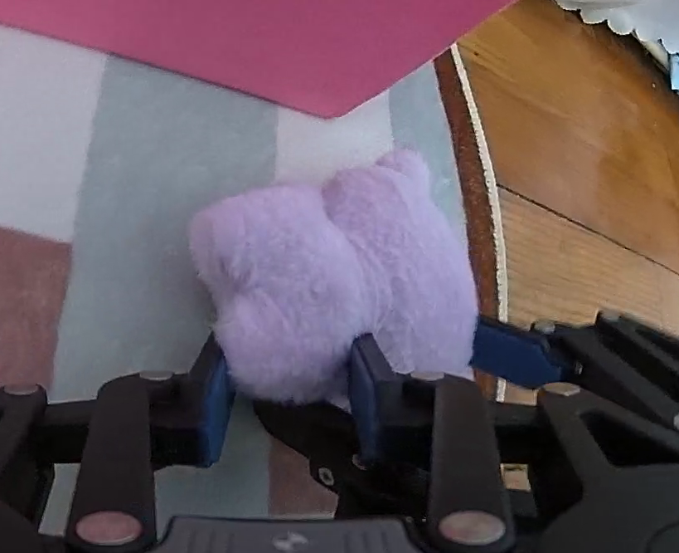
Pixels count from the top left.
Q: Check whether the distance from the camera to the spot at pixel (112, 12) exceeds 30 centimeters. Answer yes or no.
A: no
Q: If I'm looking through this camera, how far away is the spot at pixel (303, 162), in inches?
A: 8.3
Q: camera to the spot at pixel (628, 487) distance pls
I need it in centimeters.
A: 6.8
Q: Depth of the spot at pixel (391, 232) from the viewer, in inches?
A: 6.6
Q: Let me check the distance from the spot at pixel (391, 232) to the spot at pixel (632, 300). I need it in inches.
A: 10.3
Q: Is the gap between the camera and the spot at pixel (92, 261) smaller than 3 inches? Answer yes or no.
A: no
